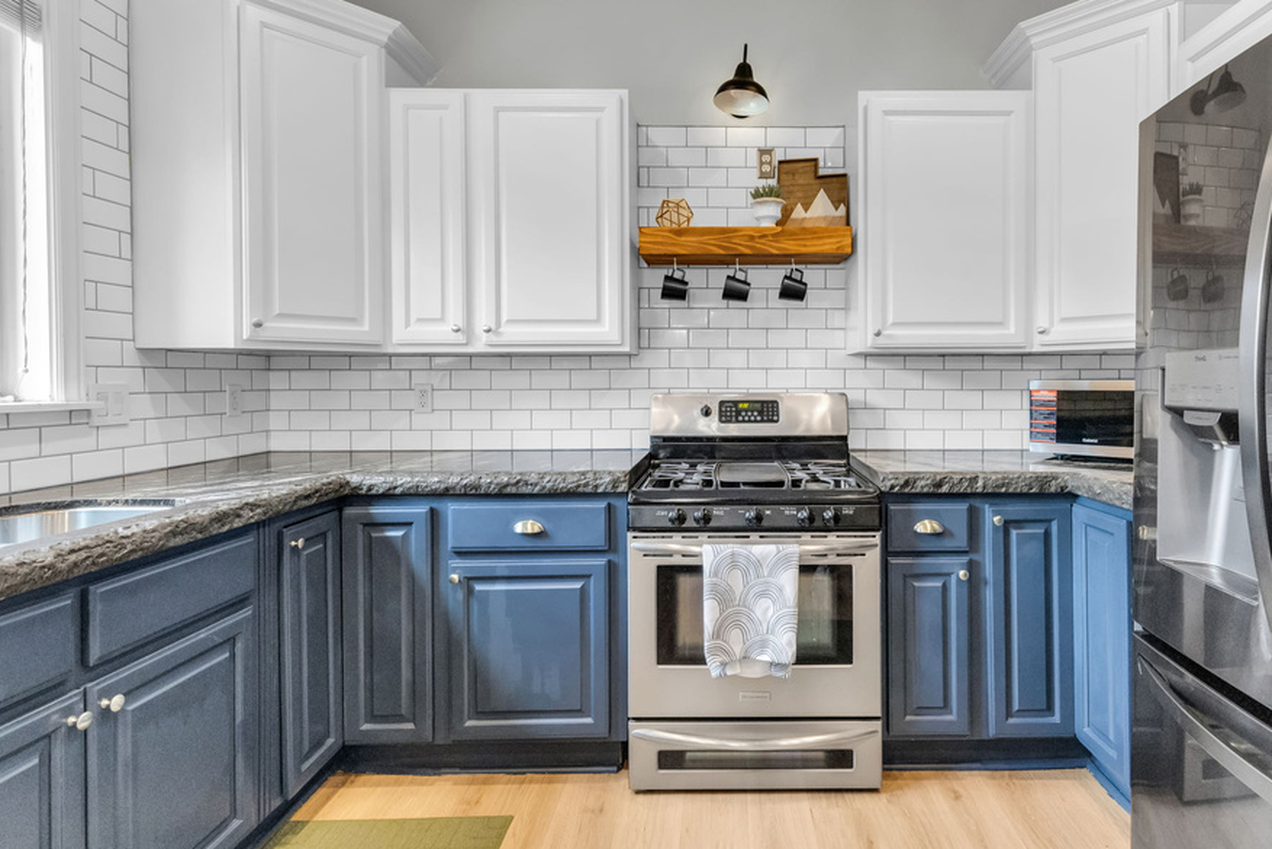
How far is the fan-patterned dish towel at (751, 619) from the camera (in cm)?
201.8
